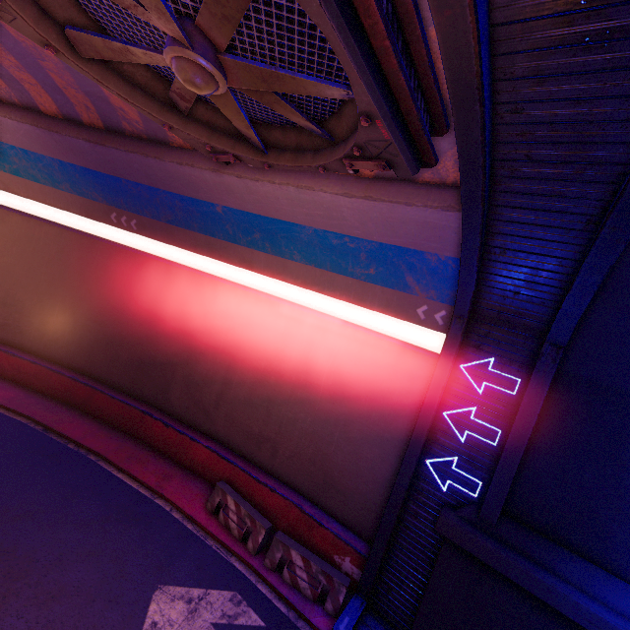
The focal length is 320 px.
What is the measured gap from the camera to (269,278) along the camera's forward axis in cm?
1270

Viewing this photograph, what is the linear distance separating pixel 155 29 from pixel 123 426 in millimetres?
14154

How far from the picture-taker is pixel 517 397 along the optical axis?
26.1 ft

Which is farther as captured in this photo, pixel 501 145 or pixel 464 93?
pixel 501 145

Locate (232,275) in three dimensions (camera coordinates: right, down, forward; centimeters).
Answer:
(-349, -169, 1338)

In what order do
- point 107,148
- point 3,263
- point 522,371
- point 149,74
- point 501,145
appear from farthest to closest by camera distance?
point 3,263
point 107,148
point 522,371
point 149,74
point 501,145

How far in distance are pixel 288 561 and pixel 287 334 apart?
7.10m

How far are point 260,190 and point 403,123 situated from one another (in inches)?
232

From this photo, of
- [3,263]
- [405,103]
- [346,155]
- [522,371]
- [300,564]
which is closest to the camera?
[405,103]

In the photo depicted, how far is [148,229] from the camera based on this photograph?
13.6 meters

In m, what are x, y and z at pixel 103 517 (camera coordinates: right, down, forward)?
(-6.43, 6.16, 9.59)

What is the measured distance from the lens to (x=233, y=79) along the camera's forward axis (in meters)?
4.65

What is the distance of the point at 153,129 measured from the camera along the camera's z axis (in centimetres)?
980

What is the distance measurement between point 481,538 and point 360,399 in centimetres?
466

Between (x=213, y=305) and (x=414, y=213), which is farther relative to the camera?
(x=213, y=305)

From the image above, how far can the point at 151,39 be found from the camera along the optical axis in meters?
5.05

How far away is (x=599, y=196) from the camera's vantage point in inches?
189

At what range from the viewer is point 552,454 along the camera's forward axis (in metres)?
7.51

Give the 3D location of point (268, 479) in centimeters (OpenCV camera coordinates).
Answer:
(-172, 606, 1158)

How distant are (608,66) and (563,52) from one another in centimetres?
47

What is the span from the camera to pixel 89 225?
49.2 ft

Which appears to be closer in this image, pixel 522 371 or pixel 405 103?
pixel 405 103

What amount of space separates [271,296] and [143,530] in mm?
8584
